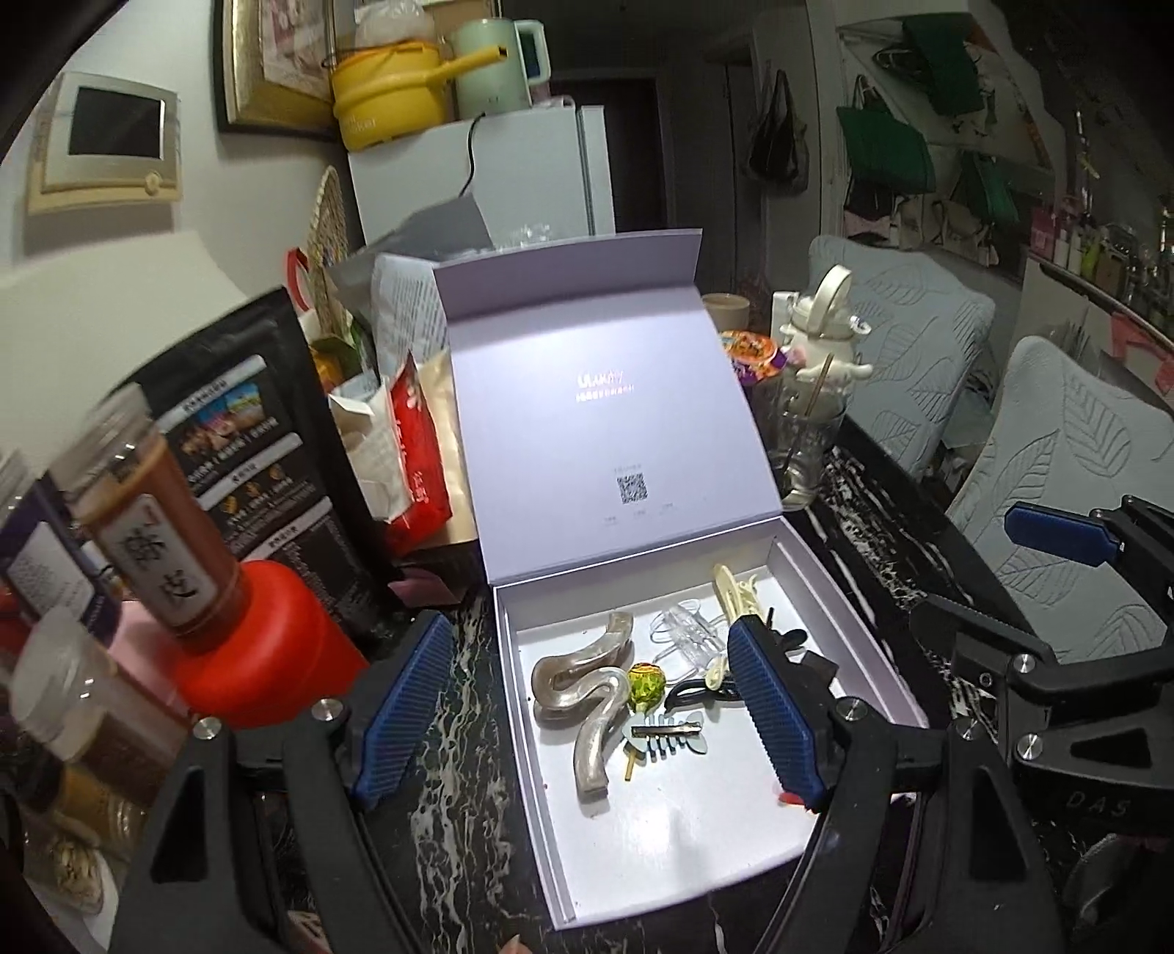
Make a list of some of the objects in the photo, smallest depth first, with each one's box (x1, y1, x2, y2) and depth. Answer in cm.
red plastic container: [173, 561, 368, 729], 16.5 cm
black food pouch: [128, 289, 401, 638], 20.6 cm
green wrapped lollipop: [624, 663, 667, 781], 26.5 cm
black hair clip: [663, 675, 742, 712], 27.3 cm
clear plastic hair clip: [649, 600, 724, 682], 31.8 cm
lavender gift box: [435, 231, 925, 928], 32.3 cm
drinking glass: [751, 376, 846, 511], 37.6 cm

